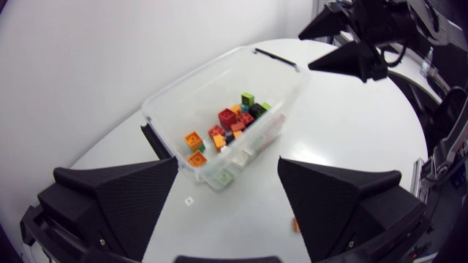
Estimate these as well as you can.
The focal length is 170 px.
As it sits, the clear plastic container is 177 millimeters tall.
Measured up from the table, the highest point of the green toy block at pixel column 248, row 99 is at 61 millimeters.
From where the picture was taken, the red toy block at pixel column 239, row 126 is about 398 millimeters away.
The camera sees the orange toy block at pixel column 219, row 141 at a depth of 375 millimeters.
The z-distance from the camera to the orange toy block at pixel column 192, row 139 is 372 millimeters.
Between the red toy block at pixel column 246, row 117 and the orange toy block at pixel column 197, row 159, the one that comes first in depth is the orange toy block.
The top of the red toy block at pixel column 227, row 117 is 51 millimeters above the table.
